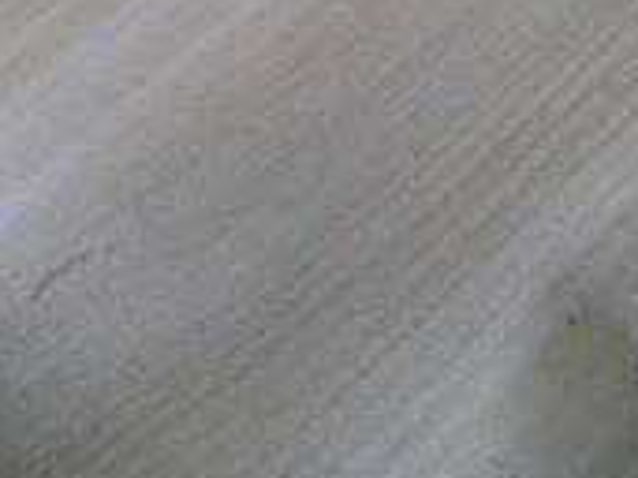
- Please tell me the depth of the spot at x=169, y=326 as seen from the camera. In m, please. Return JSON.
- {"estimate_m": 0.099}
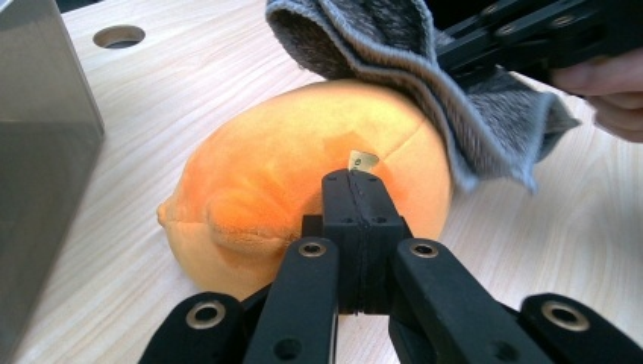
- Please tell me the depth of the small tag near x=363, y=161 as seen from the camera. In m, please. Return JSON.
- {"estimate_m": 0.121}
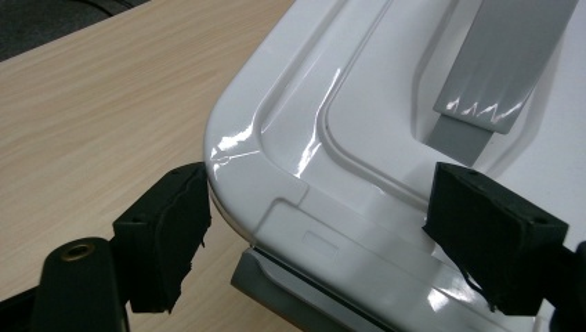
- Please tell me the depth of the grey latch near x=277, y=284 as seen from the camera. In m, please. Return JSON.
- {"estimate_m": 0.088}
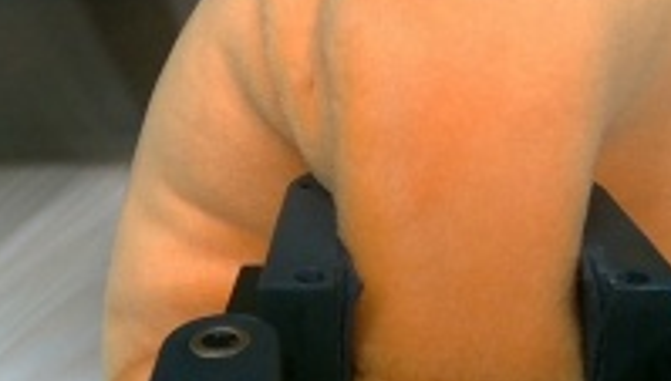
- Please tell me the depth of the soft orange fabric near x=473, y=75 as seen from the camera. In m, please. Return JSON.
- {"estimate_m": 0.084}
